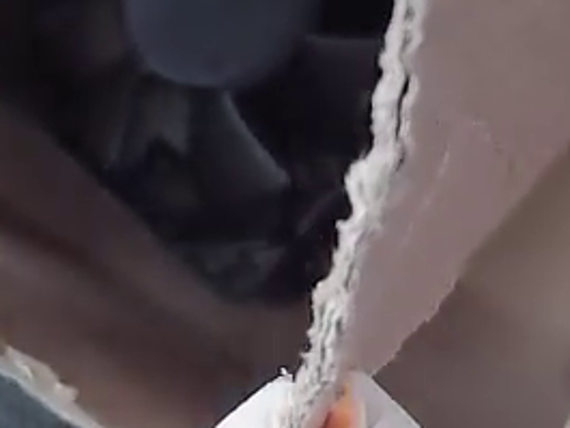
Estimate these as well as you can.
pixel column 201, row 321 z distance from camera: 25.2cm.
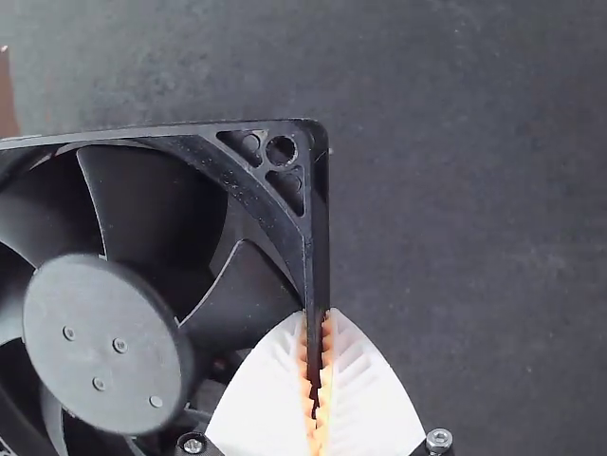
pixel column 561, row 119 z distance from camera: 27.5cm.
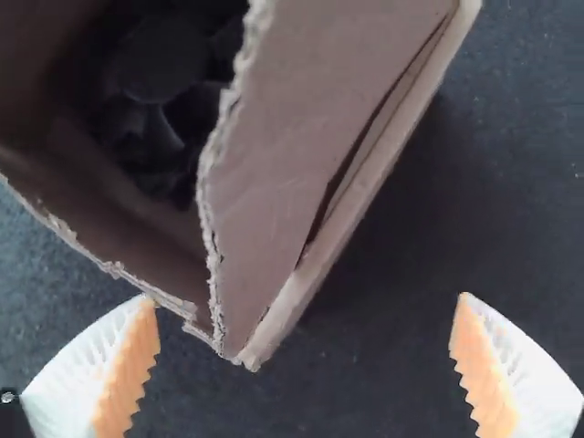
the box @ column 151, row 101 z distance from camera: 20.2cm.
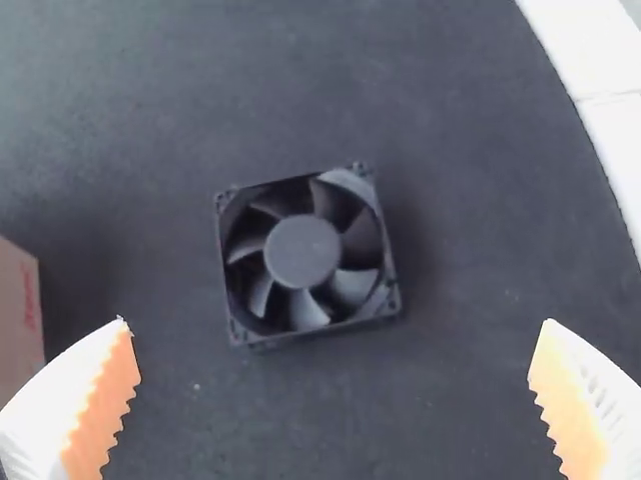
the fan @ column 305, row 254 z distance from camera: 30.2cm.
